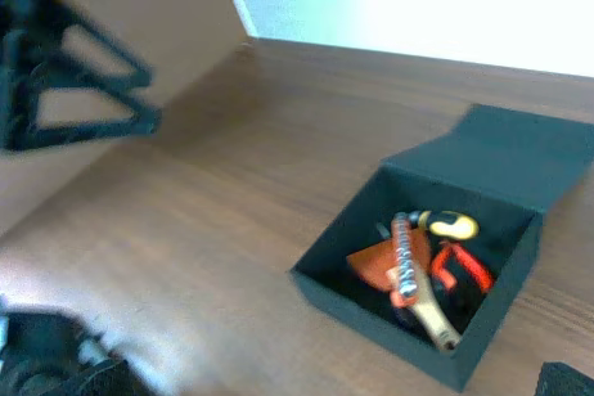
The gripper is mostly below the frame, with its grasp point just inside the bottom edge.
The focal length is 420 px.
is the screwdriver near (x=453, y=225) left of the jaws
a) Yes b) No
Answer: b) No
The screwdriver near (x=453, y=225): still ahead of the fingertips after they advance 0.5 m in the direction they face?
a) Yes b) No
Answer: b) No
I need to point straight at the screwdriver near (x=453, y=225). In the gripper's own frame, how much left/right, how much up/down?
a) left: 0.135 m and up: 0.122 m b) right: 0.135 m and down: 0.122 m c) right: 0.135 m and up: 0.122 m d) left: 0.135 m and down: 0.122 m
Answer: b) right: 0.135 m and down: 0.122 m
